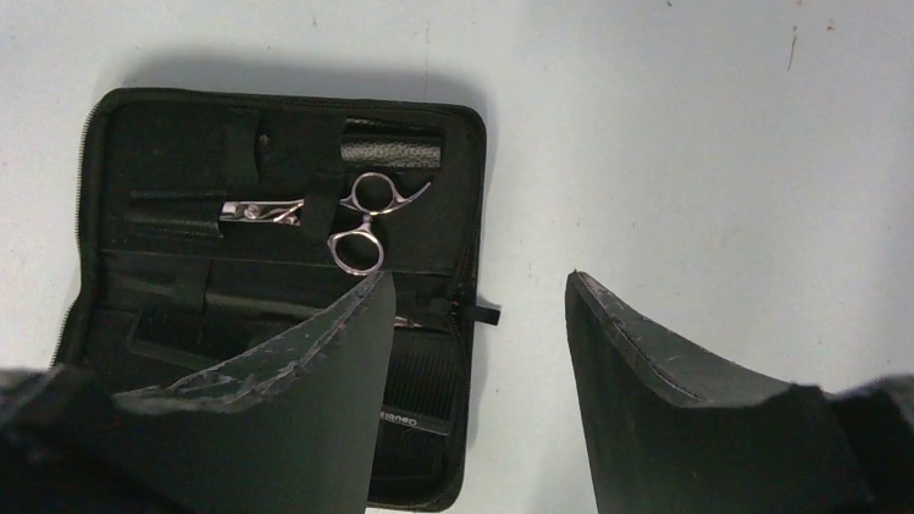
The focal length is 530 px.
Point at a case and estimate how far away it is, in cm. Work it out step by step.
Pixel: (201, 282)
Edge pixels: (81, 263), (497, 316)
Apparent span = √((497 − 81)² + (316 − 263)²) = 419 px
True span ≈ 23.2 cm
Distance from the camera = focal length × true span / apparent span = 530 × 23.2 / 419 = 29.3 cm
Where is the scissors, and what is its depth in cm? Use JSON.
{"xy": [249, 211], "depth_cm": 28.3}
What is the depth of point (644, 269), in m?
0.29
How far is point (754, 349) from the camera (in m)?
0.29
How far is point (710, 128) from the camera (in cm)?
29.1
